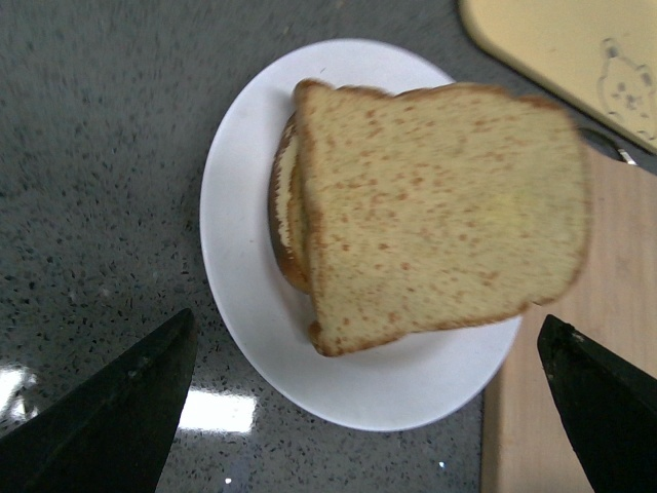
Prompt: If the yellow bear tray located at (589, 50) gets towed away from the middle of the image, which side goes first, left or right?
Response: Right.

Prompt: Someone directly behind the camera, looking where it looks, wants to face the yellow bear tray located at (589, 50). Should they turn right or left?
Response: Right.

